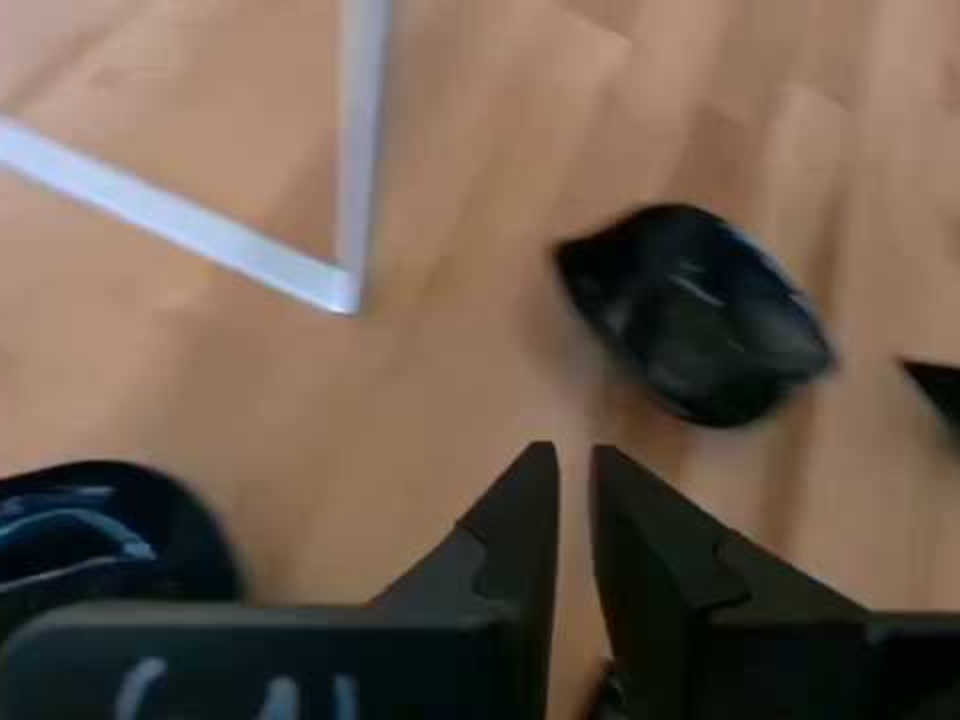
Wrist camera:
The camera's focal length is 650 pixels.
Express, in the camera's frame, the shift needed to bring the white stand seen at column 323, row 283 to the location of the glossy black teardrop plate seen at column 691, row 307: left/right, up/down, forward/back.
right: 5.2 inches, down: 0.3 inches, forward: 0.2 inches
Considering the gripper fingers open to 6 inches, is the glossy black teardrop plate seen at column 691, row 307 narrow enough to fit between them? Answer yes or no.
yes
